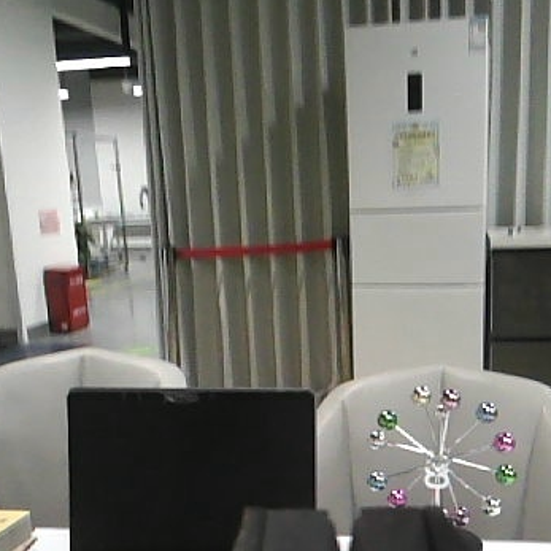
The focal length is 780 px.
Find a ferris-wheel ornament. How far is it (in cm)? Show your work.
Location: (443, 462)
Edge pixels: (371, 433), (516, 474)
Size in the image = √((516 − 371)² + (474 − 433)²) = 151 px
True size ≈ 16.7 cm
Distance from the camera = focal length × true size ÷ size in the image = 780 × 16.7 ÷ 151 = 86.3 cm
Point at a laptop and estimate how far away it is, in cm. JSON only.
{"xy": [169, 462], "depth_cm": 91.7}
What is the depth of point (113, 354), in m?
1.379
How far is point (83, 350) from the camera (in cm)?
139.5
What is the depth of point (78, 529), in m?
0.940
